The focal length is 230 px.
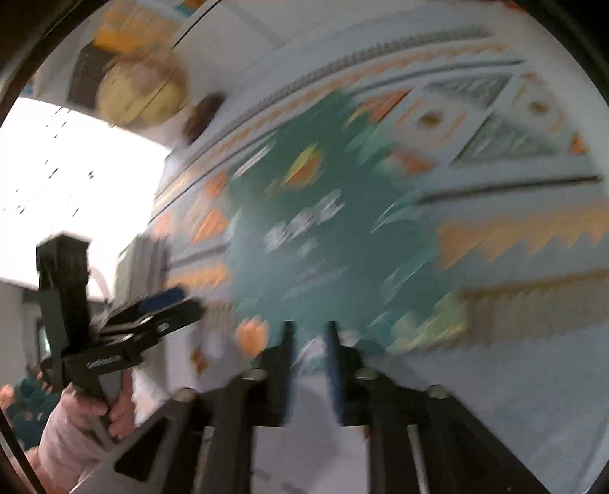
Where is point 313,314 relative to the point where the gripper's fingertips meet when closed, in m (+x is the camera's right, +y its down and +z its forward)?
(0.003, -0.006, 0.024)

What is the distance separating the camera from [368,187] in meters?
0.15

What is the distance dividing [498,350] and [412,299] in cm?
6.0

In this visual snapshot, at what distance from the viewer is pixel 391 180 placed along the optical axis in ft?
0.46

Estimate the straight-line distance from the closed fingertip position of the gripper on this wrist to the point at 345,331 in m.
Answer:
0.02

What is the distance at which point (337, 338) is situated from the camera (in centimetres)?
10.6

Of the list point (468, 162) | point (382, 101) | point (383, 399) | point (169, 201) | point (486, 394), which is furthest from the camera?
point (169, 201)

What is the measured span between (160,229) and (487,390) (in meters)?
0.51

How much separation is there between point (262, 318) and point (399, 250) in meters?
0.12

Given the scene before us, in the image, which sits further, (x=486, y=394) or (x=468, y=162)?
(x=468, y=162)

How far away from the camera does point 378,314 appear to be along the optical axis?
131 millimetres

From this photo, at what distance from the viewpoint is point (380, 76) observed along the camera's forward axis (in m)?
0.16

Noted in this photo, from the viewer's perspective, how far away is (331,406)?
139mm

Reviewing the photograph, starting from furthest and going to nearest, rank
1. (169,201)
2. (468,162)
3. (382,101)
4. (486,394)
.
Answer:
(169,201) → (382,101) → (468,162) → (486,394)

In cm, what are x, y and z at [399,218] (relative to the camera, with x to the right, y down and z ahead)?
(5.6, -3.1, 13.2)

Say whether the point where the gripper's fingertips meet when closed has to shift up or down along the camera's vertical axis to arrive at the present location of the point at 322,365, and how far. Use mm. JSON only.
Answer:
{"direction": "down", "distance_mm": 28}

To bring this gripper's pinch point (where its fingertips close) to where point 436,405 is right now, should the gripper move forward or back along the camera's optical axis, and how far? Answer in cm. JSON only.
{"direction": "back", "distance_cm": 7.0}

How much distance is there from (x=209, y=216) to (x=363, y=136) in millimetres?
202

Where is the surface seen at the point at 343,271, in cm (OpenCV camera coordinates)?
(2.3, 0.2, 14.6)

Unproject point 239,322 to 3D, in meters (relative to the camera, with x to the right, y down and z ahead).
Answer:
(-0.062, 0.048, 0.202)

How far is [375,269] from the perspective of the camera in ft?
0.44

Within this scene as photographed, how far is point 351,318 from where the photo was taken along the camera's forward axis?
0.454 feet

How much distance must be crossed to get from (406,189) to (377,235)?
0.120ft

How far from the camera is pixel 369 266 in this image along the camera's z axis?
0.450ft

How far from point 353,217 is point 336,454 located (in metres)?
0.17

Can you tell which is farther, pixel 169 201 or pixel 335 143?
pixel 169 201
